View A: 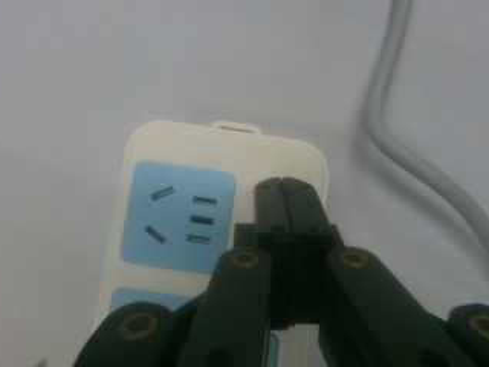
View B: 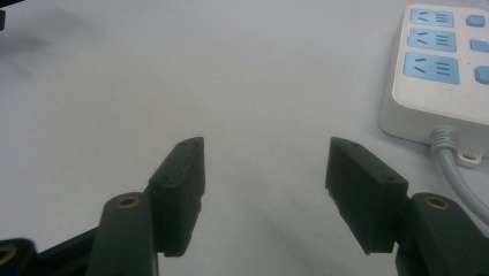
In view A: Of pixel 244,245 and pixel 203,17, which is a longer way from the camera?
pixel 203,17

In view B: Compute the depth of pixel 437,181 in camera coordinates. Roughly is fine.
about 0.15 m

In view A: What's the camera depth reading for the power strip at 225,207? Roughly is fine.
about 0.11 m

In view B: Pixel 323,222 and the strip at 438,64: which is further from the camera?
the strip at 438,64

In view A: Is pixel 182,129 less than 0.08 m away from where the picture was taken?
no

